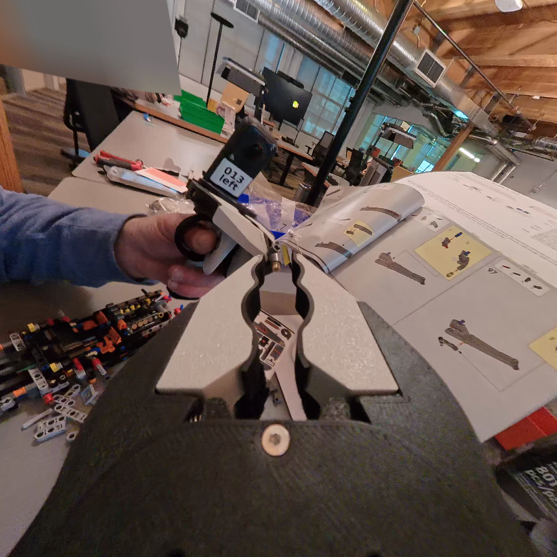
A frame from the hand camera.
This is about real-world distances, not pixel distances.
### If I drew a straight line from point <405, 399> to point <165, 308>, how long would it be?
Looks like 0.425 m.

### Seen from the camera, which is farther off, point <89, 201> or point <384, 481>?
point <89, 201>

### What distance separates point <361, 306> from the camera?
0.093 m or so.

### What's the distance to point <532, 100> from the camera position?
4.814 m from the camera.

